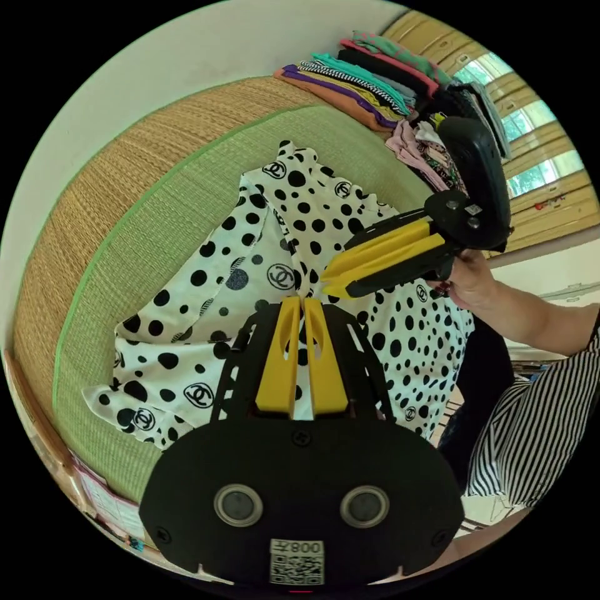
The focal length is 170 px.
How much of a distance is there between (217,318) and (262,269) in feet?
0.278

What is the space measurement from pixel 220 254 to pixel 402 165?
1.887ft

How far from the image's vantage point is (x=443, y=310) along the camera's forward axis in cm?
33.0

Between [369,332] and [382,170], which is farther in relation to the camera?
[382,170]

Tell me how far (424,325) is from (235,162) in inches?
18.30

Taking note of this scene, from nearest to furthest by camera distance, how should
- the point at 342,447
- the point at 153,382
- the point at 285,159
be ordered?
the point at 342,447 < the point at 153,382 < the point at 285,159

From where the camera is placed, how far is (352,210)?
271 millimetres

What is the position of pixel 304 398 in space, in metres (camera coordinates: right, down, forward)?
(0.002, 0.126, 0.218)

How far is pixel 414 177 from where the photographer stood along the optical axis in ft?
1.285

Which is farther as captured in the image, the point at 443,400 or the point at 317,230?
the point at 443,400

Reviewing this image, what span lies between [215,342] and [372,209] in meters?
0.338

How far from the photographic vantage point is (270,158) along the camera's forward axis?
245 mm

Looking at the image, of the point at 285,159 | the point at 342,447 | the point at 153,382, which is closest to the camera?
the point at 342,447

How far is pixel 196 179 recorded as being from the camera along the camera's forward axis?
0.200 metres

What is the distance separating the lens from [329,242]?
0.818 feet

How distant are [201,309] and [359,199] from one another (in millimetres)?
312

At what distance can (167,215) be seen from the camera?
18.4 centimetres

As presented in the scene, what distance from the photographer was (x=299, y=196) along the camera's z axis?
0.242 meters

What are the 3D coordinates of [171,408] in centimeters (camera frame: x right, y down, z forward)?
(-16.2, 12.6, 15.6)

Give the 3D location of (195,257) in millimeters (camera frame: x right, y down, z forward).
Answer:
(-134, -60, 190)

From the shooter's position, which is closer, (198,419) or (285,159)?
(198,419)

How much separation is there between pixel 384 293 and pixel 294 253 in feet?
0.524

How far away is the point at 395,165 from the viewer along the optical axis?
366 millimetres
